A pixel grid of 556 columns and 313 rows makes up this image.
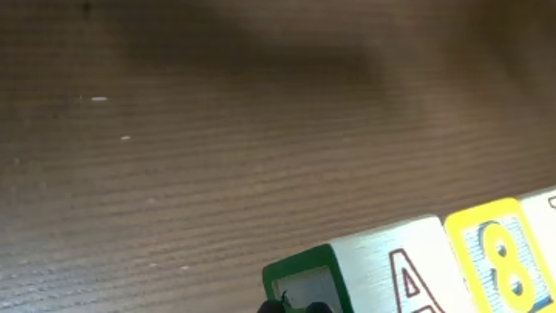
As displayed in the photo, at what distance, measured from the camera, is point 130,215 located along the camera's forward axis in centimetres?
20.0

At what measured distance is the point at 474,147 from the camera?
298mm

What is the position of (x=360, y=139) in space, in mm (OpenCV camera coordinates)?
(43, -9, 256)

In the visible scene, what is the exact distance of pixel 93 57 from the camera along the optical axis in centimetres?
19.5

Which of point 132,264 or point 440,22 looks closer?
point 132,264

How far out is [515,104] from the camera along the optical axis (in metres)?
0.318

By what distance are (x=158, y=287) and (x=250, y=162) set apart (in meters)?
0.065

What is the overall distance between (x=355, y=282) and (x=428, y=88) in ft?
0.702

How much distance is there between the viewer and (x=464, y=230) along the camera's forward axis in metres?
0.105

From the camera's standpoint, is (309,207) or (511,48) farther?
(511,48)

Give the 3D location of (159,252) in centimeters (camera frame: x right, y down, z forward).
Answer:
(-4.8, 3.9, 20.6)

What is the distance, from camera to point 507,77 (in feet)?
1.031

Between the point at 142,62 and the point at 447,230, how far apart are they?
14.5 centimetres

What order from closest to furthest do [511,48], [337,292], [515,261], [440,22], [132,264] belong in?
[337,292] < [515,261] < [132,264] < [440,22] < [511,48]

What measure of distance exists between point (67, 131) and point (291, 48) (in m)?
0.106

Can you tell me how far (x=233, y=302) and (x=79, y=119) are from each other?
0.329ft

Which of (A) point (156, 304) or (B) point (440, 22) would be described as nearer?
(A) point (156, 304)

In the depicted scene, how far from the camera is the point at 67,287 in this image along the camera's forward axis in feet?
0.620

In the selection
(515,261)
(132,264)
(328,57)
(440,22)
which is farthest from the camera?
(440,22)

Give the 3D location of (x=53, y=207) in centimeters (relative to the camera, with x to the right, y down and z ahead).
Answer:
(-8.2, 1.9, 18.7)

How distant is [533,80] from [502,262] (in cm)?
26.2

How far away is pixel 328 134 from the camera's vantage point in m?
0.247

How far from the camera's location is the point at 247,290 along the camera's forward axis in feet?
0.735
